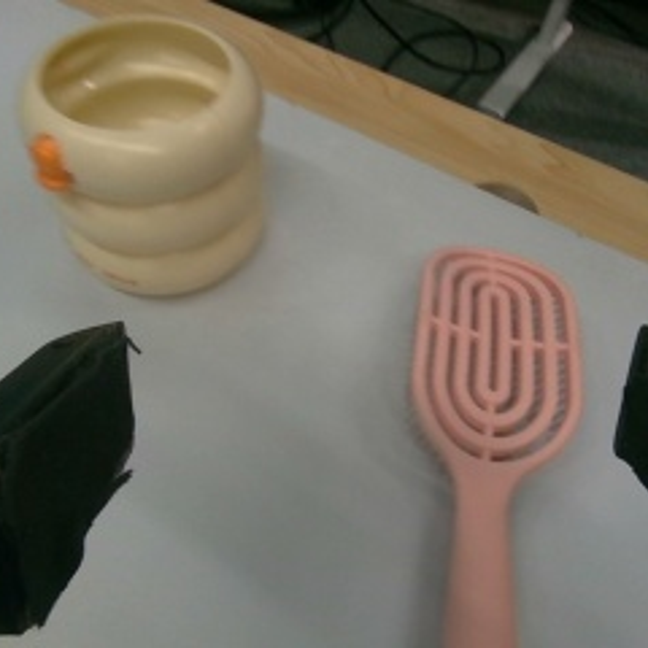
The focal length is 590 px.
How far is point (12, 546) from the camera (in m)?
0.062
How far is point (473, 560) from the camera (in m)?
0.214
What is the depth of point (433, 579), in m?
0.233
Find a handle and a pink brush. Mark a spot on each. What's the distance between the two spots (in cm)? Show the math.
Handle: pixel (481, 589), depth ≈ 20.6 cm
Pink brush: pixel (495, 382), depth ≈ 25.2 cm
Offset in the image plane ≈ 7.1 cm
Depth offset = 25.2 − 20.6 = 4.6 cm
Total distance = √(offset in the image plane² + depth offset²) = √(7.1² + 4.6²) = 8.5 cm
